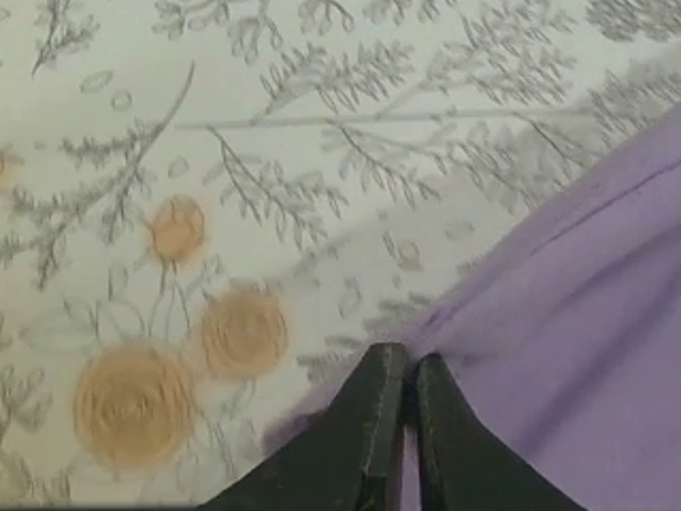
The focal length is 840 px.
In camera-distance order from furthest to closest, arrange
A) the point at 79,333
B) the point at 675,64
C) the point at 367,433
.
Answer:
the point at 79,333 → the point at 675,64 → the point at 367,433

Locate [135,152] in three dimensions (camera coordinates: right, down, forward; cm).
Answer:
(-6.5, -3.3, 27.5)

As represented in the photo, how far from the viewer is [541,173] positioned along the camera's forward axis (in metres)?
0.249

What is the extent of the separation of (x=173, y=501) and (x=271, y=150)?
11.2 cm

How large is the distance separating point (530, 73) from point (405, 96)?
0.129 ft

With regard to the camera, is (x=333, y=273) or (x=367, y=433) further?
(x=333, y=273)

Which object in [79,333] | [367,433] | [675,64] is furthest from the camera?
[79,333]

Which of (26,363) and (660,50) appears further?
(26,363)

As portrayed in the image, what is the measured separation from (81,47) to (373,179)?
0.357 ft

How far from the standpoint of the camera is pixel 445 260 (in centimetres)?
25.0

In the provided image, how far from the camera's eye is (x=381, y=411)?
0.356 feet

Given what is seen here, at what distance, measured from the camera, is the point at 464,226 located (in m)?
0.251

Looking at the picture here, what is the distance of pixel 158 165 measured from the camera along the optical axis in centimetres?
27.3

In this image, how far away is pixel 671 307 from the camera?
0.189 meters

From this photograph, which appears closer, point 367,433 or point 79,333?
point 367,433

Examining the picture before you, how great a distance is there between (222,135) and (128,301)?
60 millimetres

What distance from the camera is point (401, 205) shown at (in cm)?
25.6

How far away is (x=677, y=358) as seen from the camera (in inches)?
7.49

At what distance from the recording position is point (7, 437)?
269 mm

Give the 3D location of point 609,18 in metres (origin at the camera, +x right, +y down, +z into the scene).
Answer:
(0.083, -0.073, 0.252)

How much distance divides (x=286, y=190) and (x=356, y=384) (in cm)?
14.8

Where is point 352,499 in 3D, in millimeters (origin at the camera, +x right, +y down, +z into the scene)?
(1, 24, 81)

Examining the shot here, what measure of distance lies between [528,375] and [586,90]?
103mm
